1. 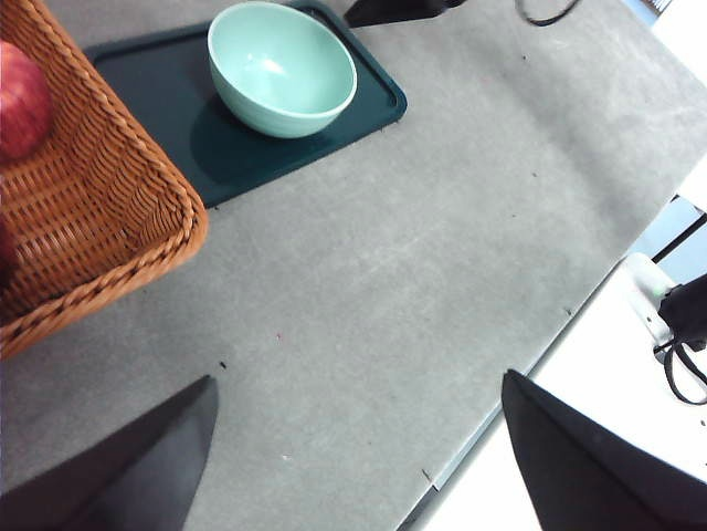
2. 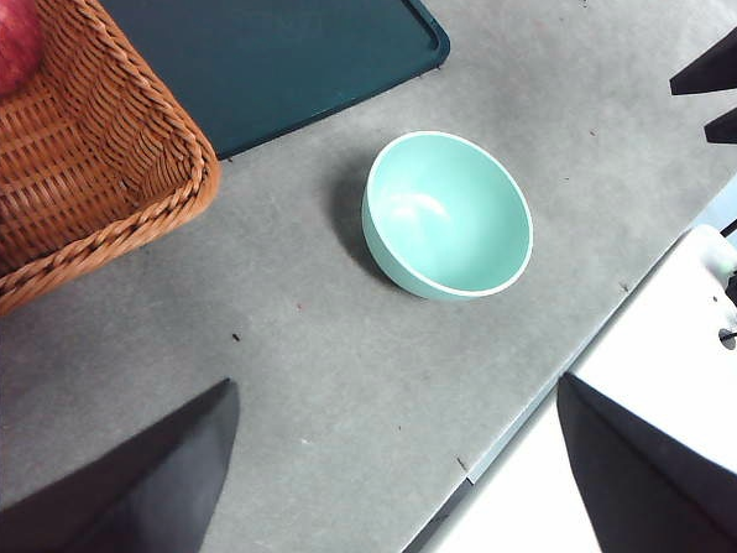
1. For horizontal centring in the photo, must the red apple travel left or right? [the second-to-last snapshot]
Right
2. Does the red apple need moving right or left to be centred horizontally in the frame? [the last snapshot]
Right
